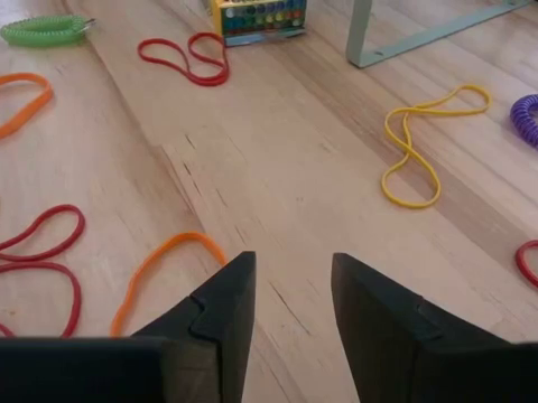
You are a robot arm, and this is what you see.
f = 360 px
Q: Does a leftward nudge carry the green coil toward the centre or away from the centre of the image?
A: away from the centre
Q: If an object at the centre and the green coil were listed from right to left, would the green coil be listed before or after the centre object?
A: after
